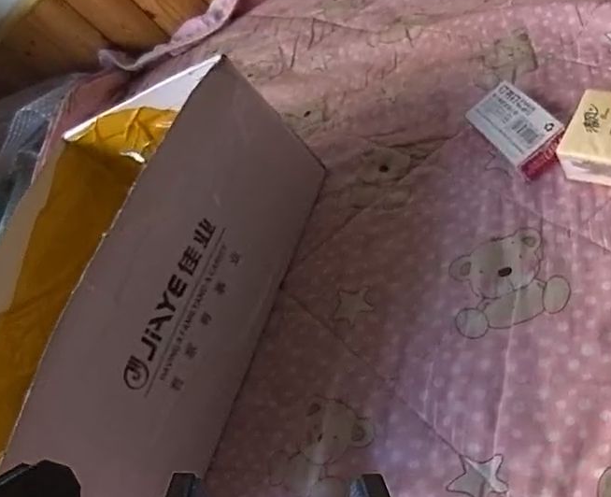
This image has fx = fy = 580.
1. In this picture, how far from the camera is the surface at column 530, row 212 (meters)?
The depth is 0.305 m.
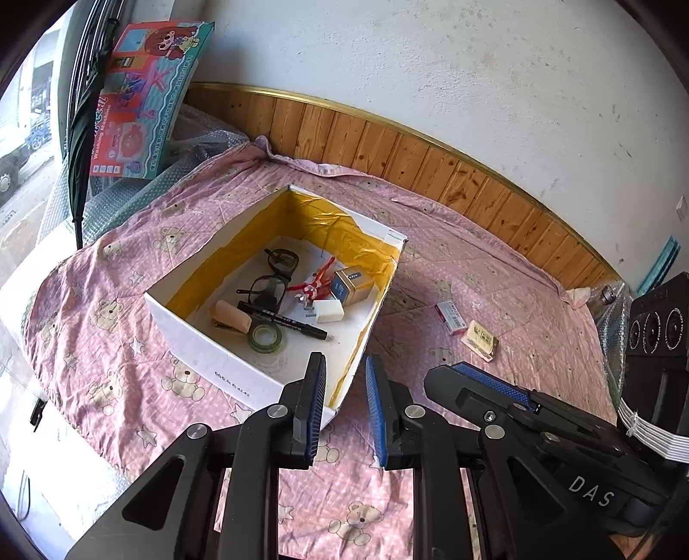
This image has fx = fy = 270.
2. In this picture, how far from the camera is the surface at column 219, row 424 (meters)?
The depth is 0.261 m.
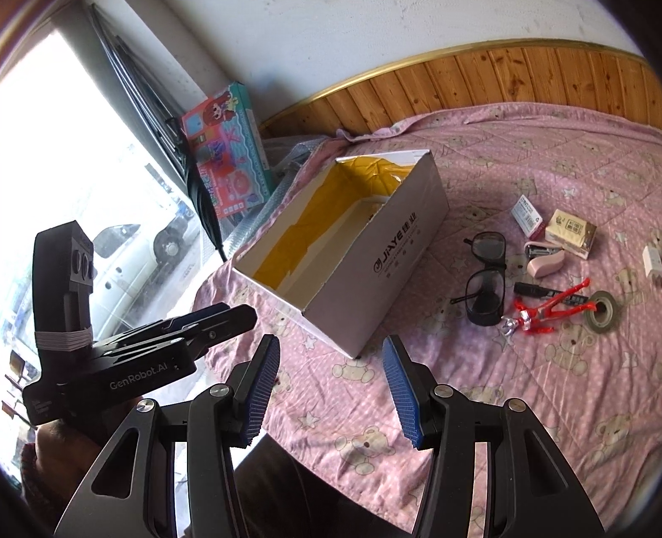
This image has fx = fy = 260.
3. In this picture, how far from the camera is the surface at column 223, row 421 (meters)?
The depth is 0.065 m.
